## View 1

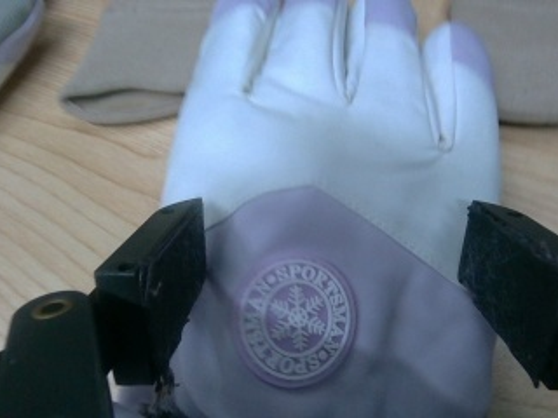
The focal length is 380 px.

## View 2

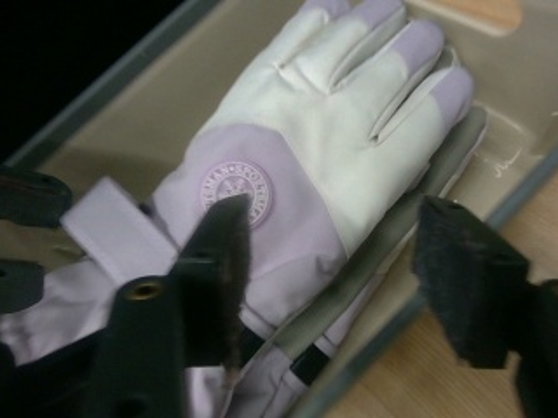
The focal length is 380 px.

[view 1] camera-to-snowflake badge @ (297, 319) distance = 3 inches
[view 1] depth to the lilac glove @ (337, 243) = 3 inches
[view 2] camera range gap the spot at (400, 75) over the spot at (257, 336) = 1 inch
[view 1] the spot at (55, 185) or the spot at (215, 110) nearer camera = the spot at (215, 110)
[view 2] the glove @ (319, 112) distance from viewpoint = 6 inches
